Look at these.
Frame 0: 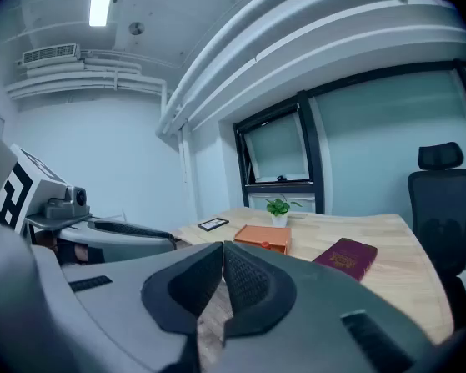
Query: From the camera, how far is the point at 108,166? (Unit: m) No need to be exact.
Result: 1.4 m
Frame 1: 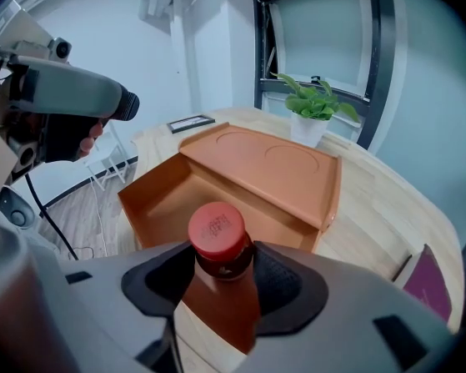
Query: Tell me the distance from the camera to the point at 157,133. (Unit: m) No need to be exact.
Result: 0.5 m
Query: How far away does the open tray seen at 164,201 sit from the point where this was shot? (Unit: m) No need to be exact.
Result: 0.2 m
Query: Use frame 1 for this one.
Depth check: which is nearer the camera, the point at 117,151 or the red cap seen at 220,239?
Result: The red cap seen at 220,239
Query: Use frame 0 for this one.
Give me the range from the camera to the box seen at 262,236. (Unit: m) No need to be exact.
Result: 0.6 m
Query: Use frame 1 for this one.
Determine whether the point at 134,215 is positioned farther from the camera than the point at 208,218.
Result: Yes
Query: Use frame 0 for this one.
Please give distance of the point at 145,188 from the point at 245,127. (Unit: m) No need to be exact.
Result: 1.8 m
